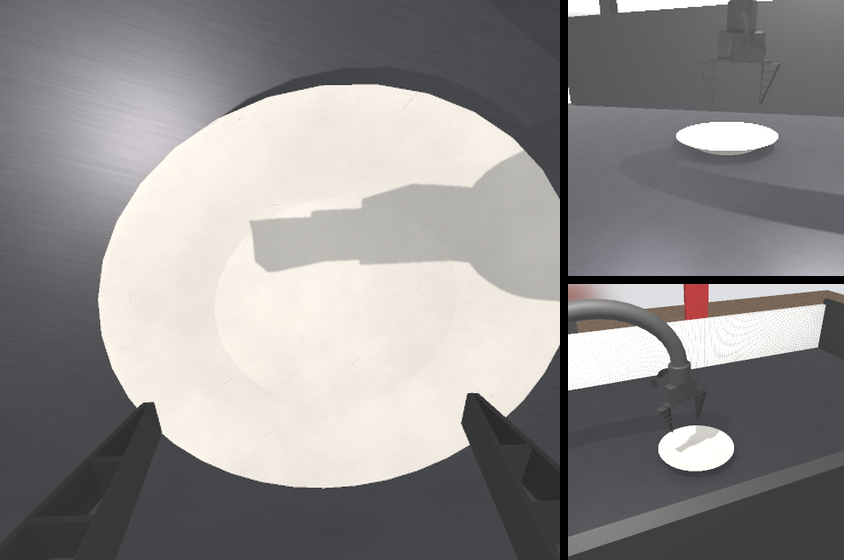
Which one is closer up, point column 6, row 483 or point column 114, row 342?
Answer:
point column 114, row 342
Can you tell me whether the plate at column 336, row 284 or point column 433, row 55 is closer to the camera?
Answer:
point column 433, row 55
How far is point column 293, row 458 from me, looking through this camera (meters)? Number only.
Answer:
0.242
